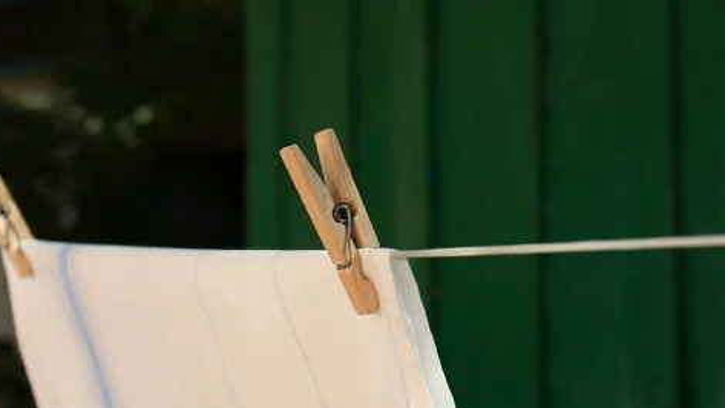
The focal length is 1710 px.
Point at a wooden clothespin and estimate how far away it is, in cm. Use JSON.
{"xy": [336, 215], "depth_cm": 65.3}
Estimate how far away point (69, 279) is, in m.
0.81
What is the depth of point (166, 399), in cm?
77.5
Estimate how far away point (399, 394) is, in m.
0.66
